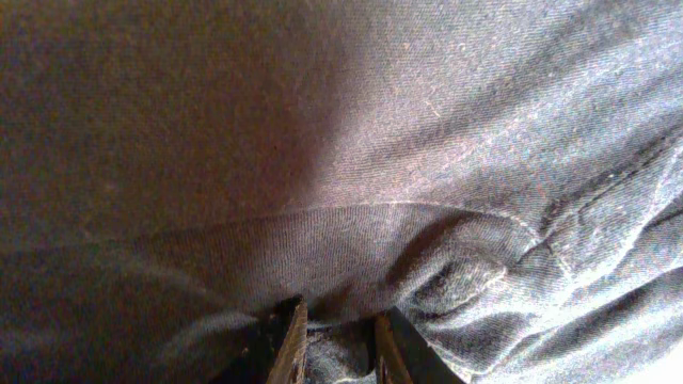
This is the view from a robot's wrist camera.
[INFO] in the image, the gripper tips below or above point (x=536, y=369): above
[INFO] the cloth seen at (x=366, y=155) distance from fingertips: 4.8cm
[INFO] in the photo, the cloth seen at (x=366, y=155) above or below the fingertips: above
